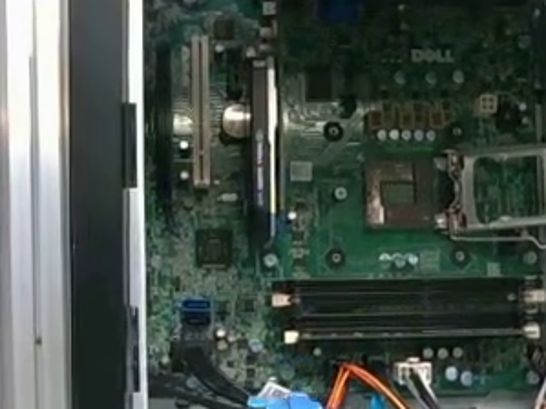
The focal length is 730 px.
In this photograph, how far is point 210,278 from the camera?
418mm

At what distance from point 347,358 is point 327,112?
14.5cm

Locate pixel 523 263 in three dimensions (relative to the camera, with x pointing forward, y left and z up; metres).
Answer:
(0.436, -0.150, -0.036)

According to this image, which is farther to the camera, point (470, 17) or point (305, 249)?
point (470, 17)

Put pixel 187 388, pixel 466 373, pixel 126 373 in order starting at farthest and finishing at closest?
pixel 466 373 > pixel 187 388 > pixel 126 373

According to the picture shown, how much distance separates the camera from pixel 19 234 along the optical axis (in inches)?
16.93

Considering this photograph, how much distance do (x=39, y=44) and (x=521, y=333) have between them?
333 millimetres

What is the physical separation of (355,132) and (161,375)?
0.595ft

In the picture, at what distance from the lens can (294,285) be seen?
40.8 centimetres

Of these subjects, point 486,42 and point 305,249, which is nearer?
point 305,249

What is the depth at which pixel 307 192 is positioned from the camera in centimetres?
43.0

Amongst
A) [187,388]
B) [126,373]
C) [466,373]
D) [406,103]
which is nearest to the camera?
[126,373]

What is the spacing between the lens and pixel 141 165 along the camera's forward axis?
27.3 cm

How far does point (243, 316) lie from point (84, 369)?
6.67 inches

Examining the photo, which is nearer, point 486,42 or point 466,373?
point 466,373

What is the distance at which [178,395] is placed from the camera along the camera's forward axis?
1.197ft

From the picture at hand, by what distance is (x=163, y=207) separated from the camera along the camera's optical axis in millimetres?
420

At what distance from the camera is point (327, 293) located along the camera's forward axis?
0.415 metres

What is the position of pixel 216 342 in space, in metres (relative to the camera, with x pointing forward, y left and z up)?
(0.405, 0.032, -0.078)

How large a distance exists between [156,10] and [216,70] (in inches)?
1.97

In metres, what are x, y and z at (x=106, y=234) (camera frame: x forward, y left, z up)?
(0.262, 0.060, -0.011)

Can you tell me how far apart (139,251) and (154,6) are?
217mm

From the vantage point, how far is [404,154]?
0.438 metres
